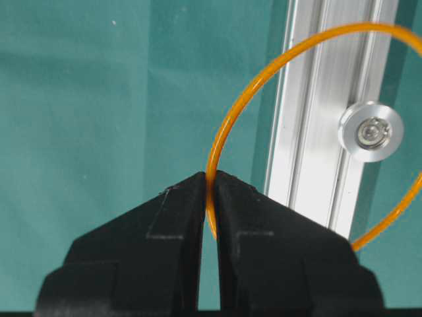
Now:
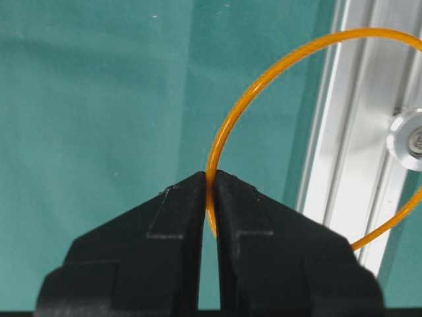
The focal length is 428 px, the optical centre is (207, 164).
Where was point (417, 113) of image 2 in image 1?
[365, 106]
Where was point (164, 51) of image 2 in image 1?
[125, 56]
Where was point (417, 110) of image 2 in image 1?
[367, 103]
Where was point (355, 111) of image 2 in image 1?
[311, 106]
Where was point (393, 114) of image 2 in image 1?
[347, 108]
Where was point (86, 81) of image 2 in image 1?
[50, 88]
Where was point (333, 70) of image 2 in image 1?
[287, 68]
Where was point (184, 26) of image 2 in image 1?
[143, 31]
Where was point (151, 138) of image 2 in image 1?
[117, 141]
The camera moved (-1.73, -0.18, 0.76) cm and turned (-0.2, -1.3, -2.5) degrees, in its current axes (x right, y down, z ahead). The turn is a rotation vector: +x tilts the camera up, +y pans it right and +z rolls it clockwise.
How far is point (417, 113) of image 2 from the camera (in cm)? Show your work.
In image 1: (365, 106)
Lens distortion: small
Corrected for the turn = (365, 106) rotated by (0.2, 1.3, 2.5) degrees = (379, 111)
Parallax in x = 379 - 417 = -38 px
Pixels from centre = 379 - 207 = 172 px
Depth = (focal length × move right - pixels from centre × move ahead) / parallax = (428 × (-1.73) - 172 × 0.76) / (-38) = (-740.44 - 130.72) / (-38) = -871.16 / (-38) = 22.9 cm
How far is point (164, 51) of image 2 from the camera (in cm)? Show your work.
In image 1: (125, 56)
Lens distortion: small
Corrected for the turn = (125, 56) rotated by (0.2, 1.3, 2.5) degrees = (140, 52)
Parallax in x = 140 - 164 = -24 px
Pixels from centre = 140 - 207 = -67 px
Depth = (focal length × move right - pixels from centre × move ahead) / parallax = (428 × (-1.73) - (-67) × 0.76) / (-24) = (-740.44 - (-50.92)) / (-24) = -689.52 / (-24) = 28.7 cm
